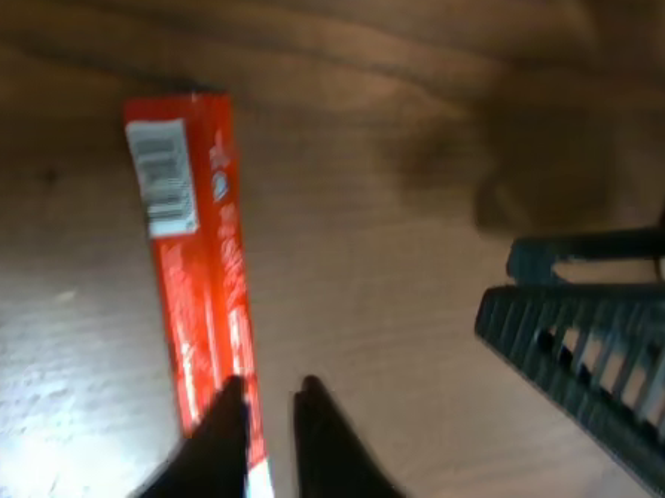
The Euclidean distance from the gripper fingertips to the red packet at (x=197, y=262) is 5.9 centimeters.
